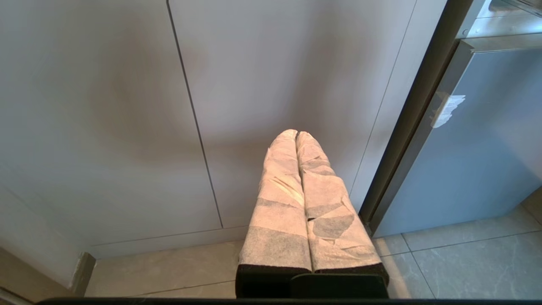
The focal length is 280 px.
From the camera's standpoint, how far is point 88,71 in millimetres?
502

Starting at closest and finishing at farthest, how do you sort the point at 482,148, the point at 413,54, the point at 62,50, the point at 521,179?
the point at 62,50 → the point at 413,54 → the point at 482,148 → the point at 521,179

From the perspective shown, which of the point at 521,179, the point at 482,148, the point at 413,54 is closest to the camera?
the point at 413,54

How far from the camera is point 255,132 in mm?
682

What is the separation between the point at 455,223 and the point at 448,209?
0.574 ft

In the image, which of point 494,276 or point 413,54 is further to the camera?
point 494,276

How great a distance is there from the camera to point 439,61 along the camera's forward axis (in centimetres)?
61.8

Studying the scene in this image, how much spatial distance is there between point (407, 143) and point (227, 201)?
0.556m

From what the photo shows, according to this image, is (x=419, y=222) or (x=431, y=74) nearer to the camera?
(x=431, y=74)

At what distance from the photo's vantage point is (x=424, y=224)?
1.070 meters

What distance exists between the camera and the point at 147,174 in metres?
0.715

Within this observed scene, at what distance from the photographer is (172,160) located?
69.7 cm

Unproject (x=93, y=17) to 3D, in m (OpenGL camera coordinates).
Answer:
(-0.275, 0.215, -0.444)

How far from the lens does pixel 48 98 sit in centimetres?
52.2

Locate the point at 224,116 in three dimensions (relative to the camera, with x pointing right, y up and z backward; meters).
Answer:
(-0.097, 0.084, -0.630)

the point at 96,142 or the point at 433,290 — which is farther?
the point at 433,290

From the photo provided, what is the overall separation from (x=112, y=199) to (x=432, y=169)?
2.965 ft

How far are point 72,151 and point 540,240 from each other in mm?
1617

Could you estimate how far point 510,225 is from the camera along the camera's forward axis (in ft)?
3.698

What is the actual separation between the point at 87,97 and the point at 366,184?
818 millimetres

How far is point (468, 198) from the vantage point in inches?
38.15

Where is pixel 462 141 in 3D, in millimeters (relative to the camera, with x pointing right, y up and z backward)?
(515, 31, -726)

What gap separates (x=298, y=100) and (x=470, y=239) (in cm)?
97.9
